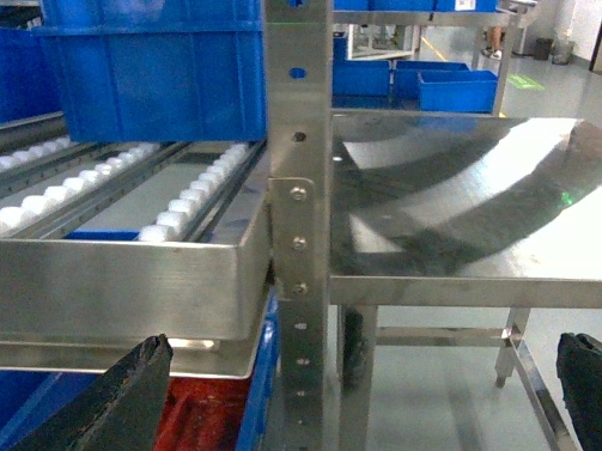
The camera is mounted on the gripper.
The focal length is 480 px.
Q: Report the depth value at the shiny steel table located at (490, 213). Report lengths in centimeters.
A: 62.8 cm
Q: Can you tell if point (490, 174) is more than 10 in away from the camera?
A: yes
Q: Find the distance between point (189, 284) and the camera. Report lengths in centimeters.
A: 29.9 cm
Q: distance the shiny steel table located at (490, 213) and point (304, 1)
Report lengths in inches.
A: 15.9 in
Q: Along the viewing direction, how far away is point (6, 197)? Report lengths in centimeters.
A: 62.4 cm
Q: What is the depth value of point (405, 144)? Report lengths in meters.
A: 0.888 m
